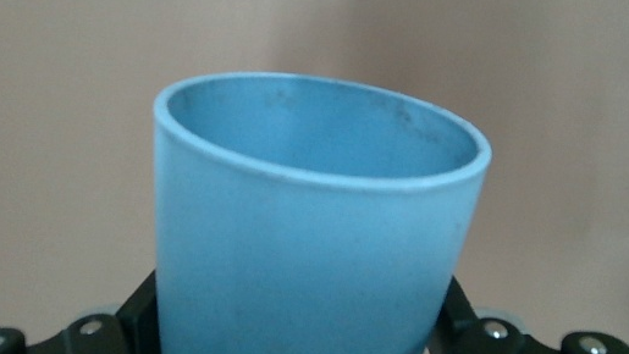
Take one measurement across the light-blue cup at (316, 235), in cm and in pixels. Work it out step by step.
True size ~ 7.0 cm
Edges: (156, 235), (464, 235)
Size in pixels = 464 - 156 = 308 px
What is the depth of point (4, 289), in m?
0.495
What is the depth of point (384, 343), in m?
0.105
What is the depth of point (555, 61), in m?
0.571
